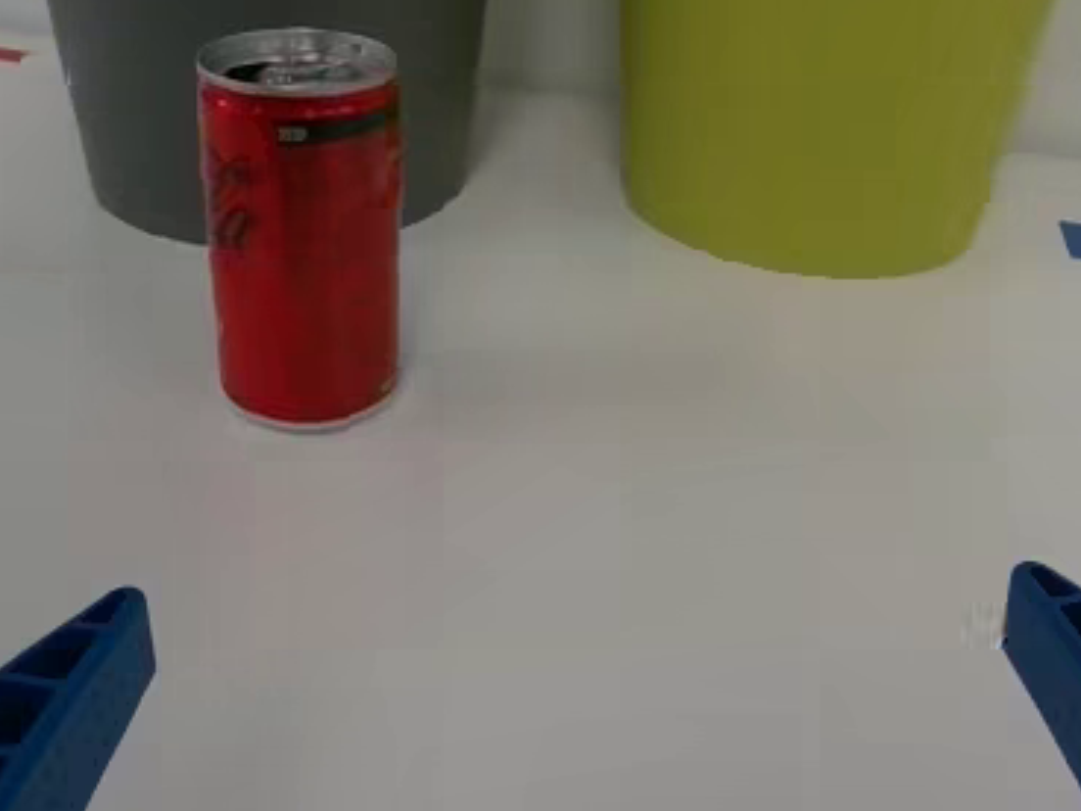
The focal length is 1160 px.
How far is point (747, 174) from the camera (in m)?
0.426
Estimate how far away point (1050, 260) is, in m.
0.467
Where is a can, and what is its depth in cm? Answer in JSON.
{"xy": [304, 166], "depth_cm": 29.2}
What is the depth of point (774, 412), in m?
0.356
